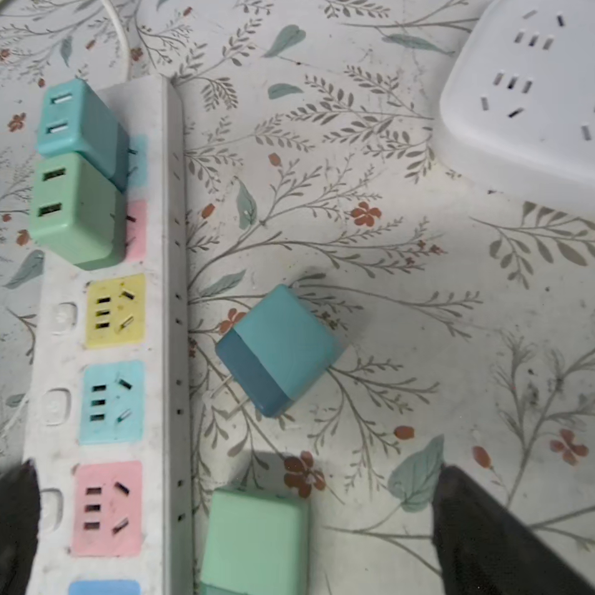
1. If the wrist camera were aimed at the white power strip near (113, 338), which way should it pan to aim at the dark teal plug near (275, 346), left or right?
right
2. Suppose a camera move to centre the white square socket near (580, 92) is too large. Which side of centre will the white square socket near (580, 92) end up on, left or right?
left
3. If x increases rightward in the image, is the image x of the dark teal plug near (275, 346) minus the image x of the white power strip near (113, 338) negative or positive?
positive
4. Picture this frame reflected across its vertical center line. On which side of the pale green plug near (256, 539), right or left, does the white square socket near (580, 92) land?
left
